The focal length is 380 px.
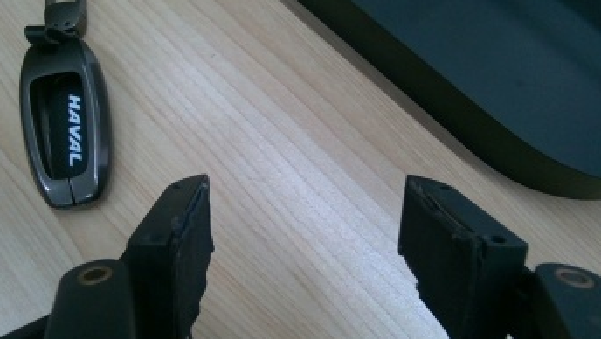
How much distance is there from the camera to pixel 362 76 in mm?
213

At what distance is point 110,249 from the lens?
0.172 meters

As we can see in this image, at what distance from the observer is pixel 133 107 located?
0.196 meters

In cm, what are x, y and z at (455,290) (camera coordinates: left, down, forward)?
(-3.1, 2.4, 7.7)

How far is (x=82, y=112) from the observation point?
0.182 meters

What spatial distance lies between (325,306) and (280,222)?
0.144 ft

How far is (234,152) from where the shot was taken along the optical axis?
0.632 feet

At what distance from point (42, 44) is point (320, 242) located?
167mm

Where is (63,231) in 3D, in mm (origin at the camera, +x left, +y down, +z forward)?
(114, 30, 173)

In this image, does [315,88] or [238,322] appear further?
[315,88]

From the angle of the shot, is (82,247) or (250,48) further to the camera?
(250,48)

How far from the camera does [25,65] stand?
178 mm

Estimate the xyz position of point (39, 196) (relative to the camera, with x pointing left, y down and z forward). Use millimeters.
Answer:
(129, 13, 177)

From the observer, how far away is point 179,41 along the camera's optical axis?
8.32 inches

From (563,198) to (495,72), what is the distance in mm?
75

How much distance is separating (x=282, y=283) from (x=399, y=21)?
6.34 inches

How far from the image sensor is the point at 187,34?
214 millimetres

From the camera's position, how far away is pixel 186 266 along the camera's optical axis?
0.243 feet

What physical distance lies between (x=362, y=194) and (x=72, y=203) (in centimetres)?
13.7

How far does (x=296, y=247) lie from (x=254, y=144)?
0.057 meters

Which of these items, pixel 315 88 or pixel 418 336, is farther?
pixel 315 88
